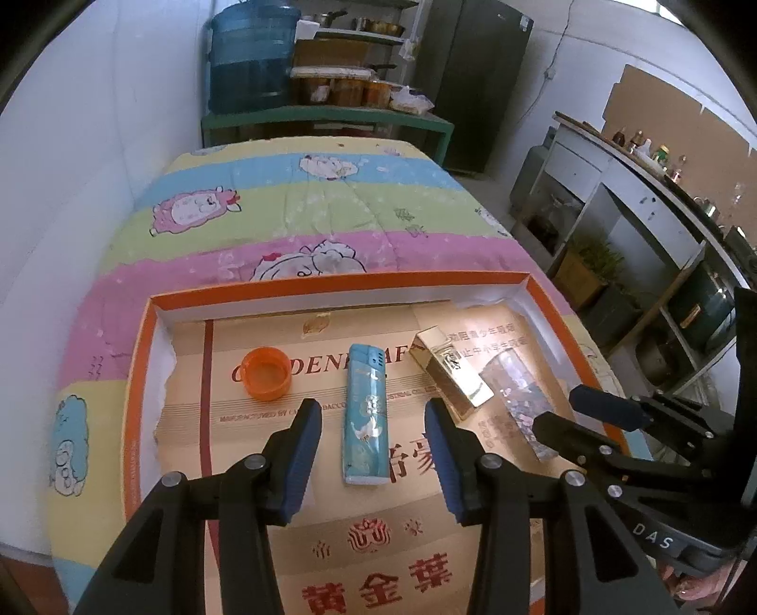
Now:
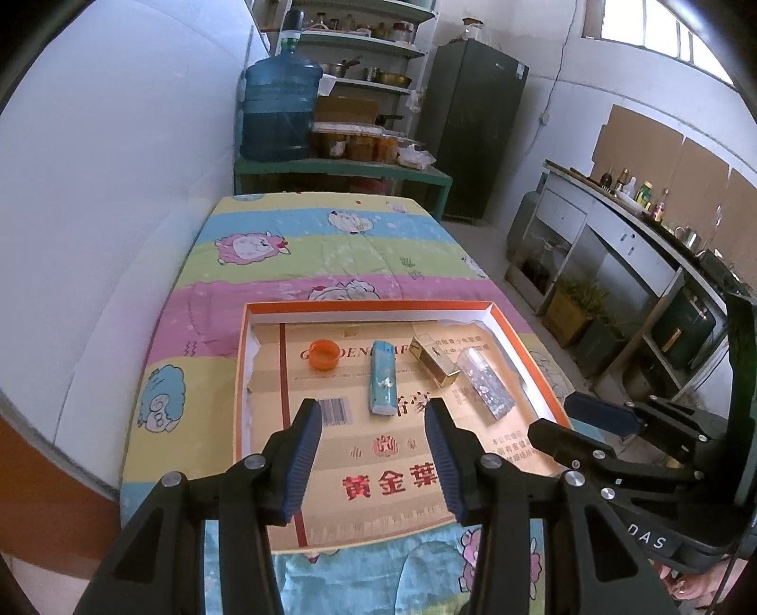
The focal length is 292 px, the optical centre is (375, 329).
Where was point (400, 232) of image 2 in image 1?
[394, 176]
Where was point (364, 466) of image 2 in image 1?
[335, 570]
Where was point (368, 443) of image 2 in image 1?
[341, 534]
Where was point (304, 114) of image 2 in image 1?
[281, 60]
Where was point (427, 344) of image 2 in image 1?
[439, 348]
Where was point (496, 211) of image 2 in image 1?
[498, 166]
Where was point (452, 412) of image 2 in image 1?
hidden
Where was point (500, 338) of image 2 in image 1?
[541, 325]
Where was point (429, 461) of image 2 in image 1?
[441, 552]
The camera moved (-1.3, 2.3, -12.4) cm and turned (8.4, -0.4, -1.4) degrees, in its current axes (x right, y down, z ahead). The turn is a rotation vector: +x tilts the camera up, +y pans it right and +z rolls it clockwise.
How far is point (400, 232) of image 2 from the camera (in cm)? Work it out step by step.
In image 1: (394, 176)
Lens distortion: too large to triangulate
Depth by eye ≈ 53.8 cm
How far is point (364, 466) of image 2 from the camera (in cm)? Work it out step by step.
In image 1: (335, 570)
Lens distortion: too large to triangulate
Depth by eye ≈ 21.0 cm
